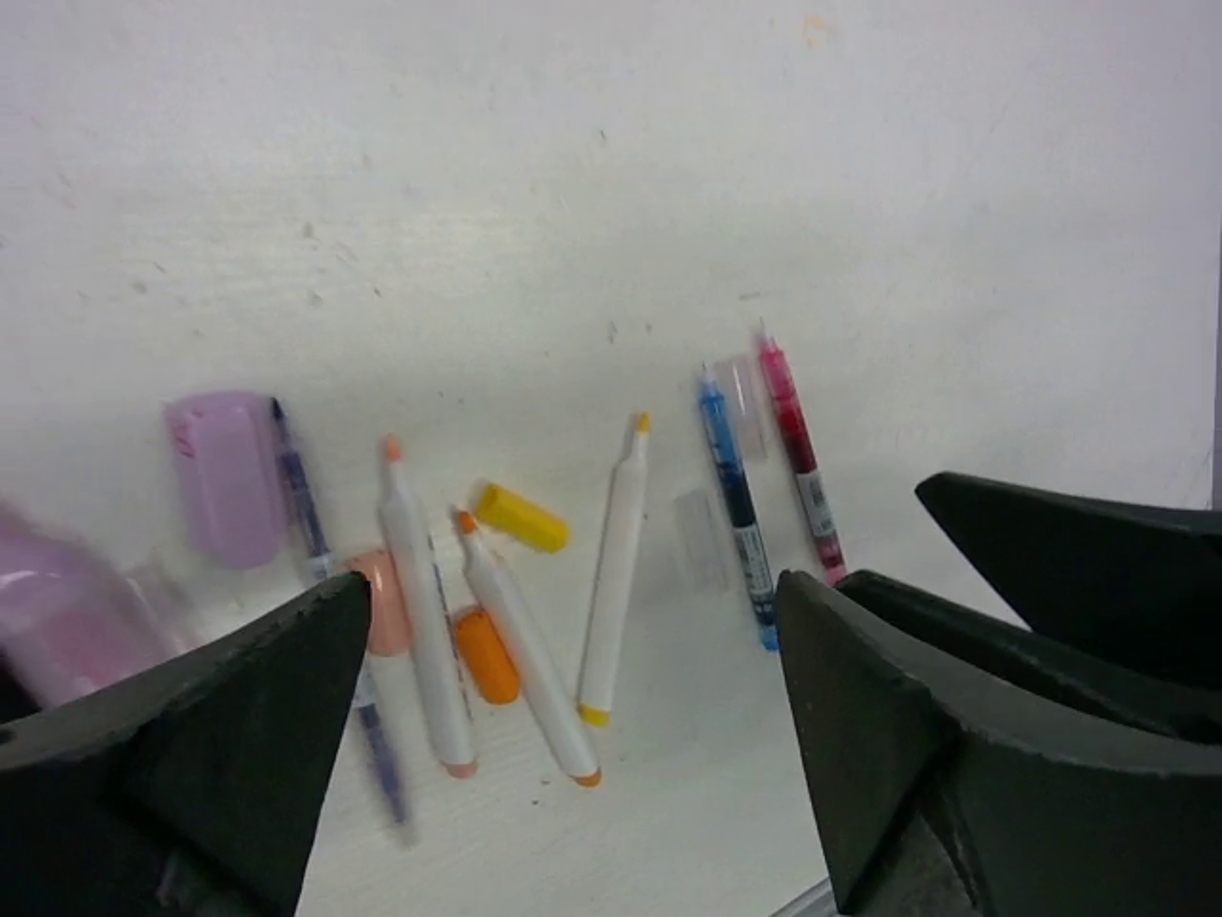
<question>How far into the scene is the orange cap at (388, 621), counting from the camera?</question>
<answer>22.2 cm.</answer>
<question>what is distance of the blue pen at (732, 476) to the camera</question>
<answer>28.5 cm.</answer>
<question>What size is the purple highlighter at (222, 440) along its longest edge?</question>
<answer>4.5 cm.</answer>
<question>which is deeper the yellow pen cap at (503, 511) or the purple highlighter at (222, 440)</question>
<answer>The yellow pen cap.</answer>
